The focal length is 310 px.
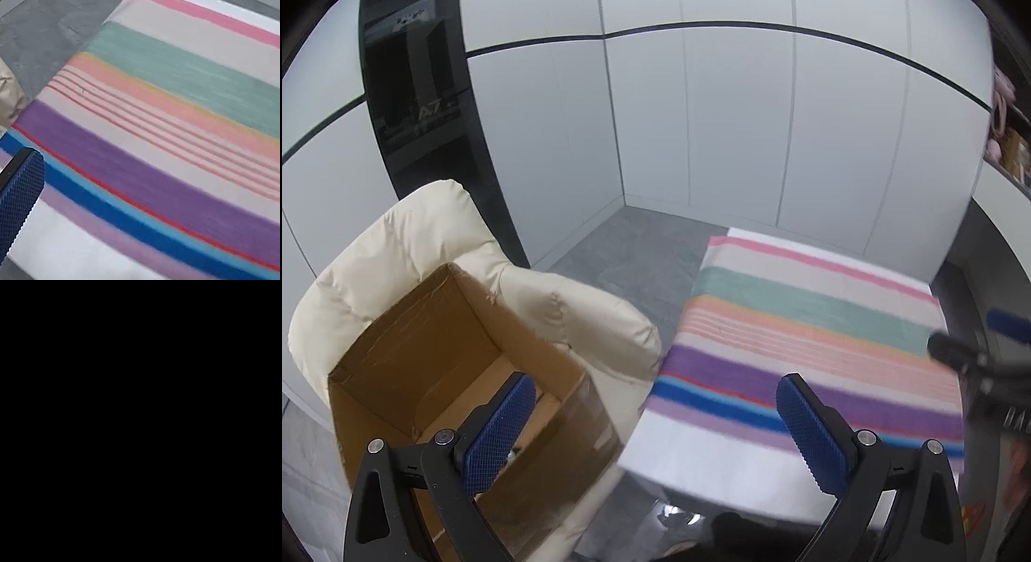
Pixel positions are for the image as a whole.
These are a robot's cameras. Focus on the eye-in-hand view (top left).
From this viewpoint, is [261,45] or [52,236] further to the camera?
[261,45]

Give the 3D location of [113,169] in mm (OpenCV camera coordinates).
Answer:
(-32, 37, 383)

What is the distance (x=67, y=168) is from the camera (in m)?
0.39

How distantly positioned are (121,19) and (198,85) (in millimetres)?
190

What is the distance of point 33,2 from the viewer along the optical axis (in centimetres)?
126.7

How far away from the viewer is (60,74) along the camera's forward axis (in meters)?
0.46

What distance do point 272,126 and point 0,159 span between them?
36.8 cm

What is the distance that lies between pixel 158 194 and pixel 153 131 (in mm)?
87

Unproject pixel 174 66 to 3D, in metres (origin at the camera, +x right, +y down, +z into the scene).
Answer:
(0.051, -0.110, 0.454)

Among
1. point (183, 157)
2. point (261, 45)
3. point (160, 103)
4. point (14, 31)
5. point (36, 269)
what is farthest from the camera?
point (14, 31)

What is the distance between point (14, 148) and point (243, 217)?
0.30 meters

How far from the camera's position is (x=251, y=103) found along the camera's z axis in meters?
0.41

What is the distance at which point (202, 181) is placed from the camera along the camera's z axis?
0.37 m

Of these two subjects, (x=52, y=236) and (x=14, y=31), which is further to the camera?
(x=14, y=31)

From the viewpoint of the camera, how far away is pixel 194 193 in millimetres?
362

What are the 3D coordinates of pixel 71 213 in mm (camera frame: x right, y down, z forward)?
(-82, 90, 359)

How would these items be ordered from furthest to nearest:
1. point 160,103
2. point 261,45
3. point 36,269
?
1. point 261,45
2. point 160,103
3. point 36,269

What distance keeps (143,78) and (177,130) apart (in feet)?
0.32

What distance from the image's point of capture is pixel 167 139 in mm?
397

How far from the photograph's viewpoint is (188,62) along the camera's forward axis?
0.46 meters

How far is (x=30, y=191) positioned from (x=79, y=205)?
0.871 ft

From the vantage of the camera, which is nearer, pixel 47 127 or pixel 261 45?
pixel 47 127

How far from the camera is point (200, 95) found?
0.43 meters
